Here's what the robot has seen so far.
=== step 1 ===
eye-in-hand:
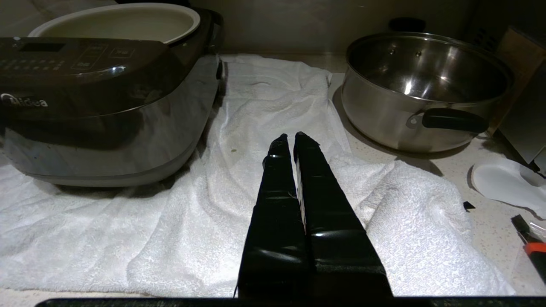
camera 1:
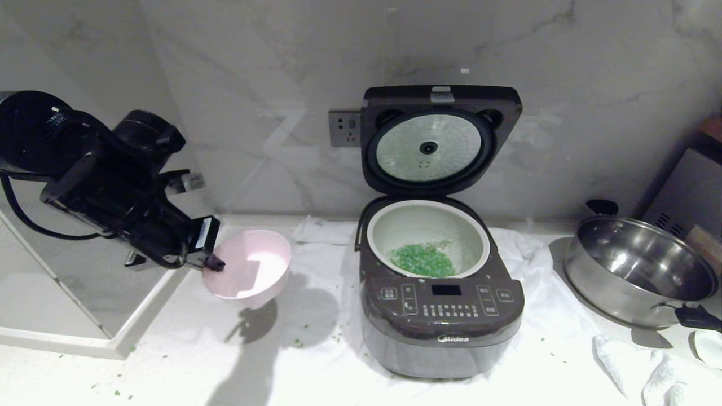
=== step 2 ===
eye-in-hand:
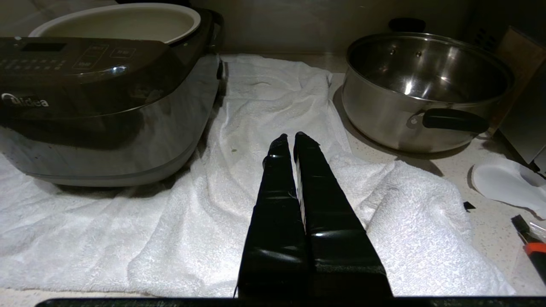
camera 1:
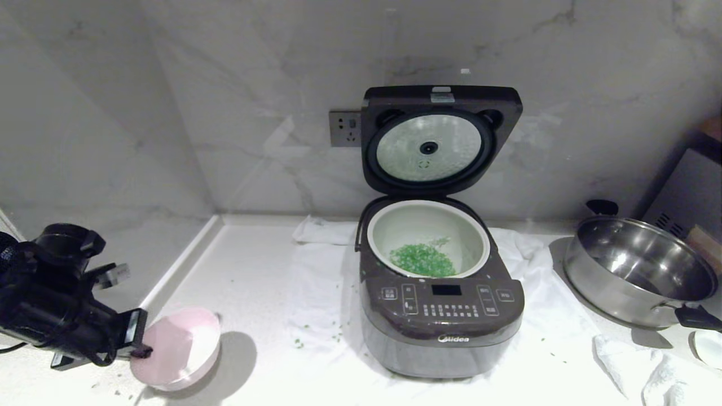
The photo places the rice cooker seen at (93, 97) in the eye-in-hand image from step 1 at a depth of 0.259 meters.
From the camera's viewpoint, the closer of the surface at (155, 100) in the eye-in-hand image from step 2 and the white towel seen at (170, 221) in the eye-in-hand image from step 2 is the surface at (155, 100) in the eye-in-hand image from step 2.
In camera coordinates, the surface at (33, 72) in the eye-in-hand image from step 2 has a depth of 0.252 meters.
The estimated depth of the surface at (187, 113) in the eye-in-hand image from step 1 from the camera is 0.342 meters.
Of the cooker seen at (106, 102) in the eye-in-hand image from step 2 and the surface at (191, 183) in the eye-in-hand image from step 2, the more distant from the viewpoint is the surface at (191, 183) in the eye-in-hand image from step 2.
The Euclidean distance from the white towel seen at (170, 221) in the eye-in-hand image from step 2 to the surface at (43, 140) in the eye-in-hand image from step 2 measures 0.162 meters.
